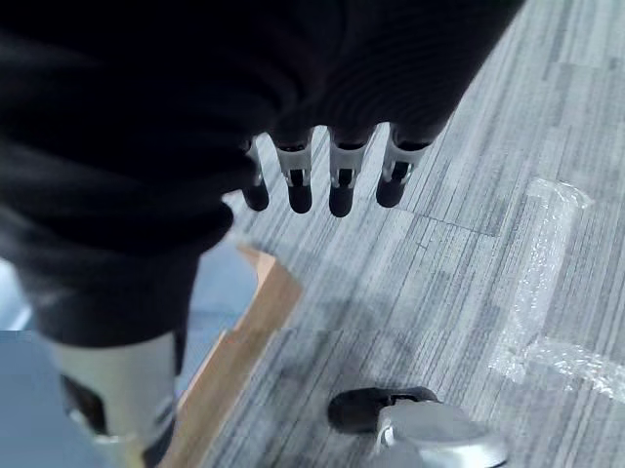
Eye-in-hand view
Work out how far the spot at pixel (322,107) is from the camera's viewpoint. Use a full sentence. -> From the lens, the spot at pixel (322,107) is about 8.4 cm away.
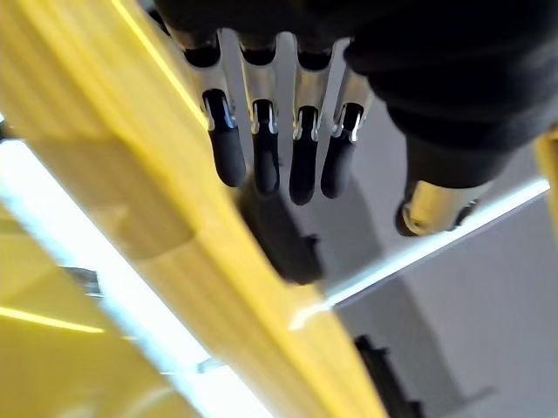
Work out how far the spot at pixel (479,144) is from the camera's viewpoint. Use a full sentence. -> From the lens, the spot at pixel (479,144) is about 5.9 cm away.
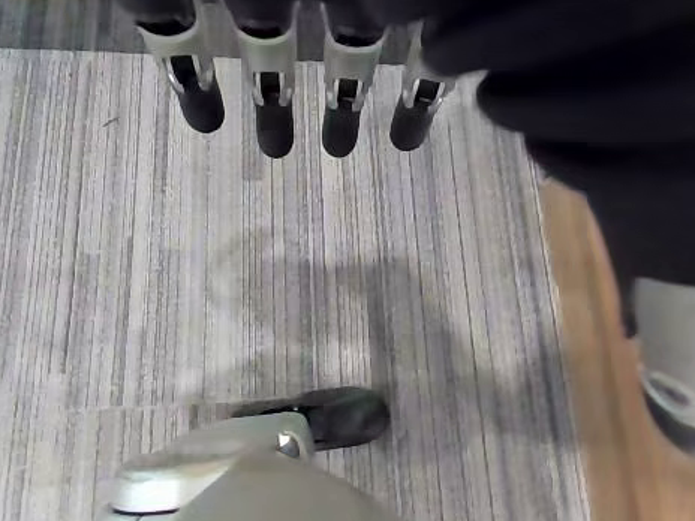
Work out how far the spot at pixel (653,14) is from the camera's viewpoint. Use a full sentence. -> From the lens, the spot at pixel (653,14) is about 5.1 cm away.
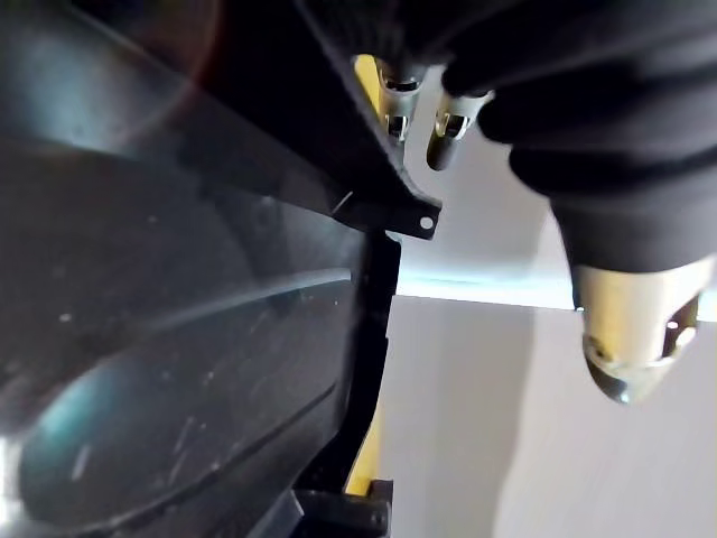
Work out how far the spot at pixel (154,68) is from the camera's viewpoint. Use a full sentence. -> From the lens, the spot at pixel (154,68) is about 11.6 cm away.
